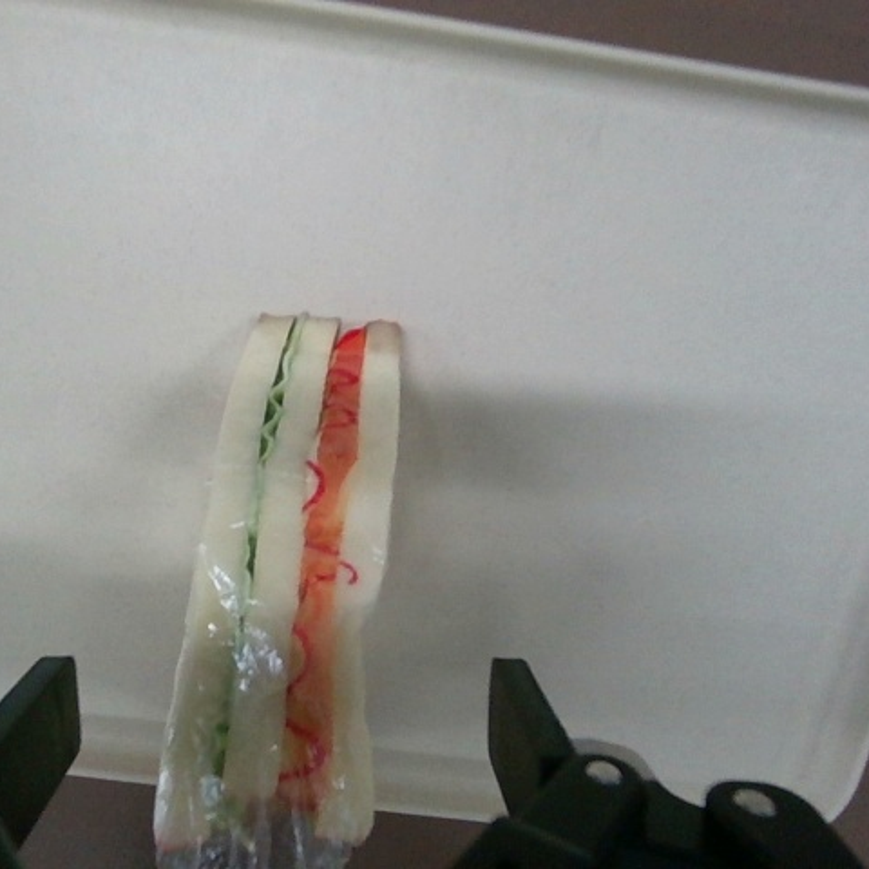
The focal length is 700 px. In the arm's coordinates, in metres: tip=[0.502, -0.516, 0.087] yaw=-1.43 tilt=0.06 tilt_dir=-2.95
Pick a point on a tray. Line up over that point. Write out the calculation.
Tray: pixel (627, 324)
Spot straight below the gripper: (289, 668)
Offset right in the image ≈ 0.106 m
Offset up in the image ≈ 0.074 m
Image right, in the arm's axes = (cos(yaw), sin(yaw)) = (cos(-1.43), sin(-1.43)) = (0.140, -0.990)
Image up, in the arm's axes = (-sin(yaw), cos(yaw)) = (0.990, 0.140)
Move = offset right × image right + offset up × image up = 0.106 × (0.140, -0.990) + 0.074 × (0.990, 0.140) = (0.088, -0.095) m
Goal = tip + move = (0.502, -0.516) + (0.088, -0.095) = (0.590, -0.611) m
Distance to move = √(0.088² + (-0.095)²) = 0.129 m
Lined up before moving (within 0.02 m)? 0.129 ≥ 0.02, so no
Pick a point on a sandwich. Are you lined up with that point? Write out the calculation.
Sandwich: pixel (294, 542)
Spot straight below the gripper: (289, 668)
Offset right in the image ≈ 0.002 m
Offset up in the image ≈ 0.027 m
Image right, in the arm's axes = (cos(yaw), sin(yaw)) = (cos(-1.43), sin(-1.43)) = (0.140, -0.990)
Image up, in the arm's axes = (-sin(yaw), cos(yaw)) = (0.990, 0.140)
Move = offset right × image right + offset up × image up = 0.002 × (0.140, -0.990) + 0.027 × (0.990, 0.140) = (0.027, 0.002) m
Goal = tip + move = (0.502, -0.516) + (0.027, 0.002) = (0.529, -0.514) m
Distance to move = √(0.027² + 0.002²) = 0.027 m
Lined up (within 0.02 m)? 0.027 ≥ 0.02, so no
